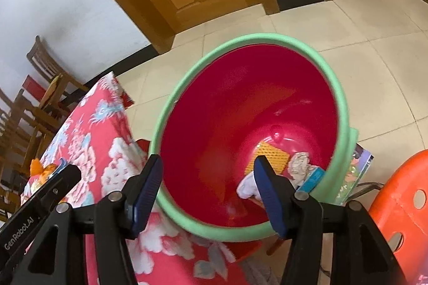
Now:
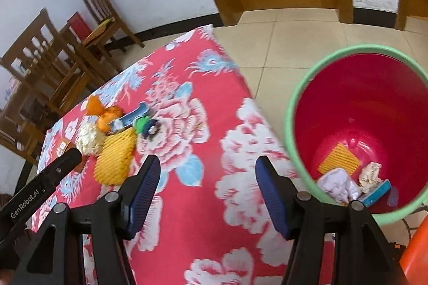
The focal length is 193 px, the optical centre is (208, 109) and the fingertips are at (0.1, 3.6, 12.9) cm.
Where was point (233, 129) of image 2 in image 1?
[107, 166]
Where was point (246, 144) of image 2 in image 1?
[113, 177]
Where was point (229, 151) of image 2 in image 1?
[105, 184]
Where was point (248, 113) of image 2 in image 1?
[115, 151]
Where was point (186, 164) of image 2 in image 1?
[86, 199]
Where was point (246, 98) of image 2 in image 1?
[115, 138]
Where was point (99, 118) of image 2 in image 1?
[40, 176]
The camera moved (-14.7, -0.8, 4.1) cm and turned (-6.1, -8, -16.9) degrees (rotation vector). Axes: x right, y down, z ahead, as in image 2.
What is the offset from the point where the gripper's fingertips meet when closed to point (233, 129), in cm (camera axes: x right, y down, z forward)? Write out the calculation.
In image 1: (107, 166)
Lens distortion: too large to triangulate
Depth by eye ≈ 21.3 cm
Right of the camera = (x − centre x) × depth ÷ focal length = (233 − 208) × 21.3 ÷ 193 = 2.8 cm
Down from the camera = (y − centre y) × depth ÷ focal length = (129 − 109) × 21.3 ÷ 193 = 2.2 cm
Offset = (right, down, depth) − fingertips = (2.8, 2.2, 21.3) − (0.1, 3.6, 12.9) = (2.7, -1.4, 8.4) cm
Would closing now pinch that exact spot? no
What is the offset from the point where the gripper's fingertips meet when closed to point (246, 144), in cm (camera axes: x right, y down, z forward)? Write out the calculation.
In image 1: (113, 177)
Lens distortion: too large to triangulate
Depth by eye ≈ 19.6 cm
Right of the camera = (x − centre x) × depth ÷ focal length = (246 − 208) × 19.6 ÷ 193 = 3.9 cm
Down from the camera = (y − centre y) × depth ÷ focal length = (144 − 109) × 19.6 ÷ 193 = 3.6 cm
Offset = (right, down, depth) − fingertips = (3.9, 3.6, 19.6) − (0.1, 3.6, 12.9) = (3.8, 0.0, 6.7) cm
Would closing now pinch that exact spot? no
